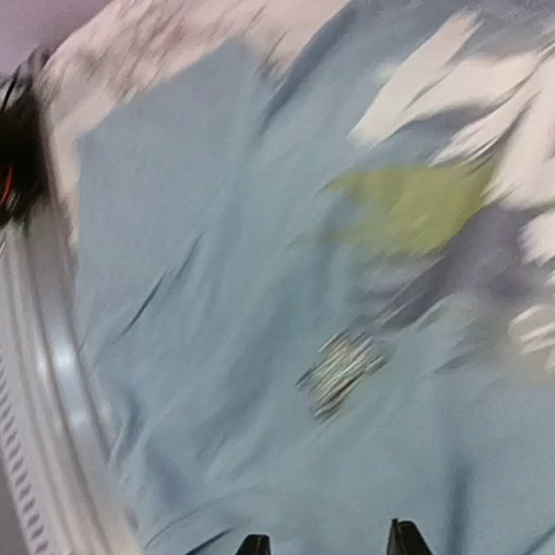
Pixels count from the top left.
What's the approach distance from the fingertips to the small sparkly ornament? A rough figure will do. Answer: approx. 12 centimeters
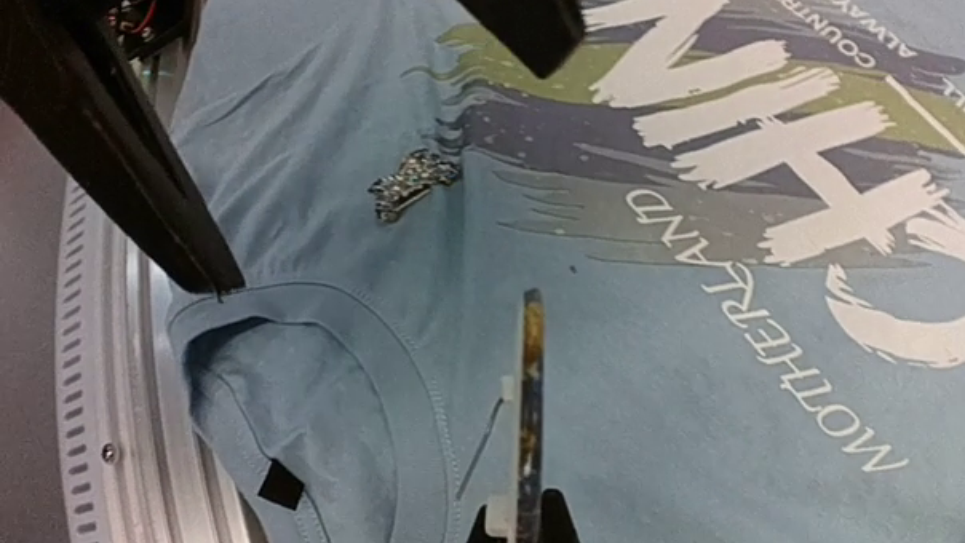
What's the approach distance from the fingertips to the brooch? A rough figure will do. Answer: approx. 18 centimeters
